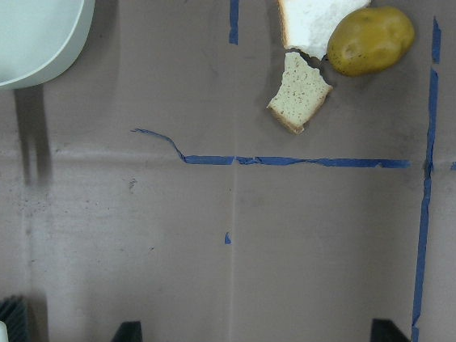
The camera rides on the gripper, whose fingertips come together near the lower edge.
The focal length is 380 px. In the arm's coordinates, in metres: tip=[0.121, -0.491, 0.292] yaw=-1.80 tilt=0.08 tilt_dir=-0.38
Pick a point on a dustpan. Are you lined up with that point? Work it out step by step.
Dustpan: pixel (23, 42)
Going straight down, the gripper lands at: (235, 233)
Error right in the image ~ -0.238 m
Error up in the image ~ 0.230 m
Image right, in the arm's axes = (cos(yaw), sin(yaw)) = (cos(-1.80), sin(-1.80)) = (-0.227, -0.974)
Image up, in the arm's axes = (-sin(yaw), cos(yaw)) = (0.974, -0.227)
Move = error right * image right + error up * image up = -0.238 * (-0.227, -0.974) + 0.230 * (0.974, -0.227) = (0.278, 0.180) m
New position = tip + move = (0.121, -0.491) + (0.278, 0.180) = (0.399, -0.311) m
Distance to move = sqrt(0.278**2 + 0.180**2) = 0.331 m
Lined up (within 0.02 m)? 0.331 >= 0.02, so no
